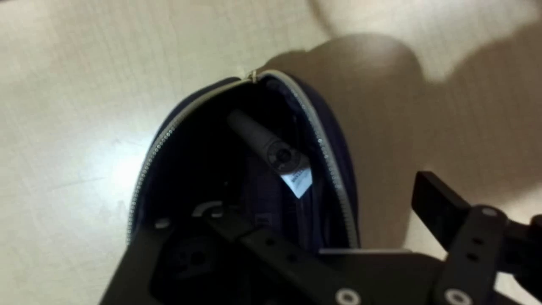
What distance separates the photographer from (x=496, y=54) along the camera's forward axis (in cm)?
21.0

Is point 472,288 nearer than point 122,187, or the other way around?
point 472,288

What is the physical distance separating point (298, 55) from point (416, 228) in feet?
0.515

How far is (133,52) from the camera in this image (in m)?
0.222

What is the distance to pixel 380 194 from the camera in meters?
0.233

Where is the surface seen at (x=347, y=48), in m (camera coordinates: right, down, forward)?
(0.052, -0.072, 0.214)

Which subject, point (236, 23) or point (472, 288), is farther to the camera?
point (236, 23)

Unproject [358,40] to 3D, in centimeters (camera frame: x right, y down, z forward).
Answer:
(5.9, -7.7, 21.3)

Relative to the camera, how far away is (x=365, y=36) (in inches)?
8.34

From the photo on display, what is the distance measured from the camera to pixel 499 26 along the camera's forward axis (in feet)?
0.678

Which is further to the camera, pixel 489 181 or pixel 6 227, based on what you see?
pixel 6 227

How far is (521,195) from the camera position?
0.749 feet

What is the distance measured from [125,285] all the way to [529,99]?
0.264 metres

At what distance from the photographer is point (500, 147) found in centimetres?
22.2

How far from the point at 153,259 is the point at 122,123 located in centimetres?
17.0

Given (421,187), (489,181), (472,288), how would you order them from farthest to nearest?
(489,181), (421,187), (472,288)

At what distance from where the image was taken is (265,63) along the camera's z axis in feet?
0.717

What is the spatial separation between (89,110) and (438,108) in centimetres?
25.3

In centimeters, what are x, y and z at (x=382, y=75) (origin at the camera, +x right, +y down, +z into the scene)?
(7.7, -5.4, 21.6)

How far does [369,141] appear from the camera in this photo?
0.225 meters

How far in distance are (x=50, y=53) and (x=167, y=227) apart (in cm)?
19.9

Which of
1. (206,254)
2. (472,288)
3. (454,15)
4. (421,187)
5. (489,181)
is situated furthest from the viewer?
(489,181)
